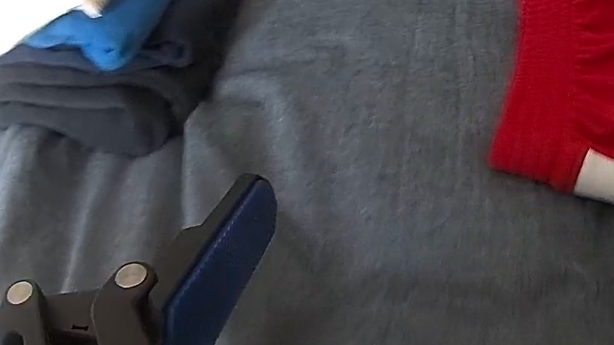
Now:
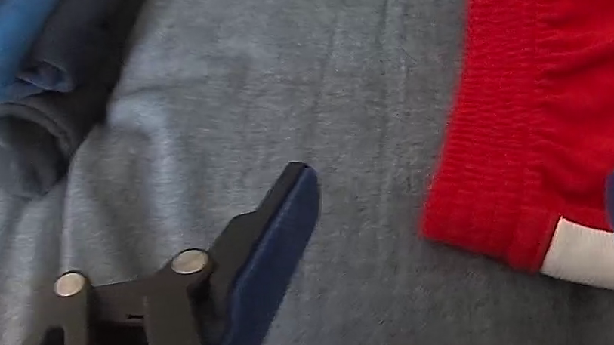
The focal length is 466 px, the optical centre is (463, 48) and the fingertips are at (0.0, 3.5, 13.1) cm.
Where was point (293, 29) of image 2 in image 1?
[381, 27]
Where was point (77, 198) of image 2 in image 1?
[197, 147]
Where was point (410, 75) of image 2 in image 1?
[476, 62]
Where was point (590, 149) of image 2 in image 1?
[611, 111]
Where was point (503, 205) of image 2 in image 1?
[547, 147]
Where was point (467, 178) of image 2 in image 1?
[520, 130]
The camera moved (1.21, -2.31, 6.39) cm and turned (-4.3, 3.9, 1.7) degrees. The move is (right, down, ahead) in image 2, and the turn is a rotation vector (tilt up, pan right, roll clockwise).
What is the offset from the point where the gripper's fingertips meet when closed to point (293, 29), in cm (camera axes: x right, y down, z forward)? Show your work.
Match in image 1: (381, 27)
Lens distortion: too large to triangulate
Depth by eye ≈ 21.5 cm
Right of the camera ≈ -8.2 cm
Down from the camera ≈ -0.9 cm
Offset = (right, down, depth) - fingertips = (-8.2, -0.9, 21.5) - (0.0, 3.5, 13.1) = (-8.2, -4.4, 8.4) cm
Would closing now pinch that exact spot? no
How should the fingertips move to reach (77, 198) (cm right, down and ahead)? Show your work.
Match in image 1: (197, 147)
Lens distortion: too large to triangulate
Depth by eye ≈ 13.7 cm
Right of the camera ≈ -16.2 cm
Down from the camera ≈ 6.3 cm
Offset = (right, down, depth) - fingertips = (-16.2, 6.3, 13.7) - (0.0, 3.5, 13.1) = (-16.2, 2.8, 0.6) cm
Would closing now pinch that exact spot? no
